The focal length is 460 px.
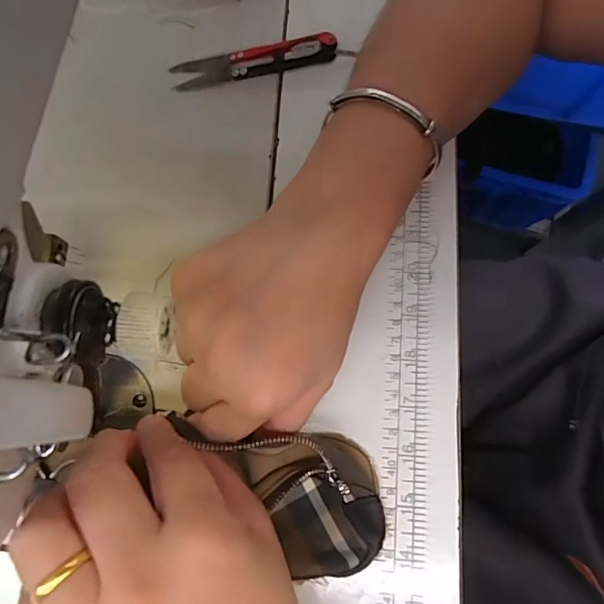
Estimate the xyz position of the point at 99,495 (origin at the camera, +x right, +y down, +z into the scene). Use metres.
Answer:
(-0.070, 0.067, 0.158)

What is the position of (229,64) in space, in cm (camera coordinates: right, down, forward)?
(-4.6, -15.2, 29.2)

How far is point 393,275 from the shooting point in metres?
0.27

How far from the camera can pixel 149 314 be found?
13.0 cm

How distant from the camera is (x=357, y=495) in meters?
0.24

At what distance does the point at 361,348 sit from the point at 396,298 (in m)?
0.04

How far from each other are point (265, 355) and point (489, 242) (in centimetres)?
93.2

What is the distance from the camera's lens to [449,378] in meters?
0.25

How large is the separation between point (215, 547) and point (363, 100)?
0.20 meters

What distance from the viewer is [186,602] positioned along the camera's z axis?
0.477ft

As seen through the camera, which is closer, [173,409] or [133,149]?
[173,409]

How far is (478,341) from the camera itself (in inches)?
16.17

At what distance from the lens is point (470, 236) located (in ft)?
3.25

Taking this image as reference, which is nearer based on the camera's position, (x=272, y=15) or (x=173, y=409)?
(x=173, y=409)

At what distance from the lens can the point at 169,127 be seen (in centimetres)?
28.9

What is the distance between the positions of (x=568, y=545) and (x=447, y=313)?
0.680 ft

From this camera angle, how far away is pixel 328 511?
0.23m

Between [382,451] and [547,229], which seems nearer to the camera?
[382,451]

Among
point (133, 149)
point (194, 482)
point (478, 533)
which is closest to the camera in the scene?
point (194, 482)

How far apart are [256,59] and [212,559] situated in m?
0.28

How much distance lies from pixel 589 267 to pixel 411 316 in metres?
0.28

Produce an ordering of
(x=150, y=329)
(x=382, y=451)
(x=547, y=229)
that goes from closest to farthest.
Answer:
(x=150, y=329) → (x=382, y=451) → (x=547, y=229)

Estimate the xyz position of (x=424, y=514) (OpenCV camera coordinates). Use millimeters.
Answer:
(64, 111, 239)
